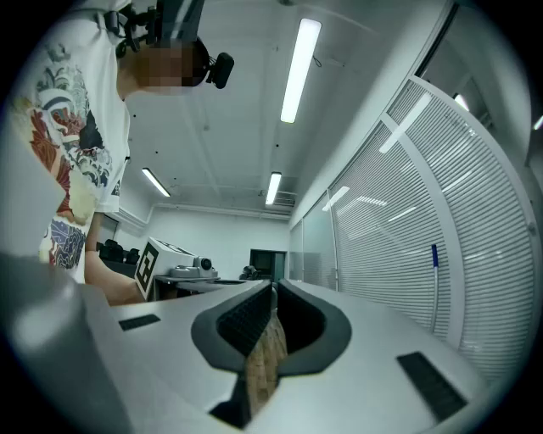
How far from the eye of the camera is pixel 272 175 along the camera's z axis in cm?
230.6

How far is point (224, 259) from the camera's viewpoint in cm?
357.3

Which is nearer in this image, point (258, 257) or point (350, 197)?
point (350, 197)

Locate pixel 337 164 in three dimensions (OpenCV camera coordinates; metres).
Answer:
(0.868, -0.732, 1.575)

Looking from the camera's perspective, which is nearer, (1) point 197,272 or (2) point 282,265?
(1) point 197,272

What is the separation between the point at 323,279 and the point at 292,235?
201.5cm

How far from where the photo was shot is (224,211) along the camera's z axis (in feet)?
12.685

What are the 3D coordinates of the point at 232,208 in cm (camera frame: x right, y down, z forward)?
(-128.9, -27.0, 393.3)

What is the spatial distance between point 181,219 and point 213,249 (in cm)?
147.3

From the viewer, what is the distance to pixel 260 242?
396.5cm

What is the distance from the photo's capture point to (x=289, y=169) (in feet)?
10.492

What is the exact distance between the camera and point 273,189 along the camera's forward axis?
2.675m

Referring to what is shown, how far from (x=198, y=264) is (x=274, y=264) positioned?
4.113 metres

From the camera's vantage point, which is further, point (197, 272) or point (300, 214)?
point (300, 214)

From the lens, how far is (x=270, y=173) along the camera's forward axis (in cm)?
325.0

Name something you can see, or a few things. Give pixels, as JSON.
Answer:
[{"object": "handle", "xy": [436, 284]}]

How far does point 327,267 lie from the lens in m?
1.645

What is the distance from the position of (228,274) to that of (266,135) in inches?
145.06
